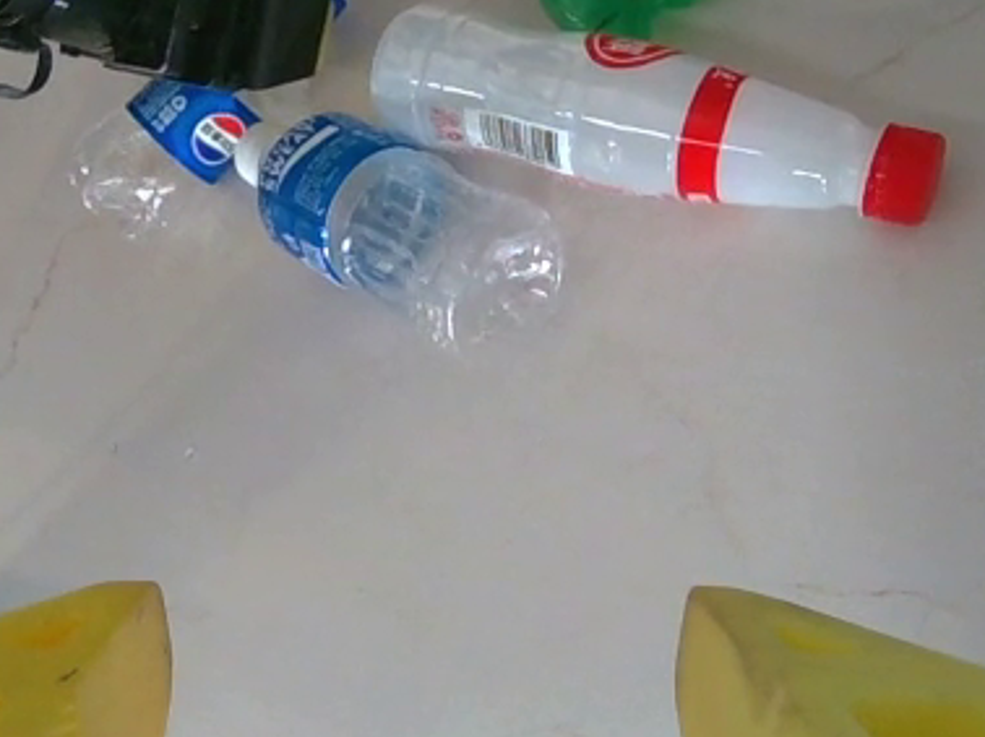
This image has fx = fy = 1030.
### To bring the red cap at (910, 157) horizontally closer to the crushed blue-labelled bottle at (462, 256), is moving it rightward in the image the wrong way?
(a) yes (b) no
a

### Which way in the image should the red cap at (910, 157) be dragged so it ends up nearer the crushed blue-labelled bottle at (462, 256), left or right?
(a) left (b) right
a

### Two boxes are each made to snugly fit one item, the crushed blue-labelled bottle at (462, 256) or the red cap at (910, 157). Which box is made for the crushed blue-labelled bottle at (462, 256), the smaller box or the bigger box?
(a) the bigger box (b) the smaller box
a

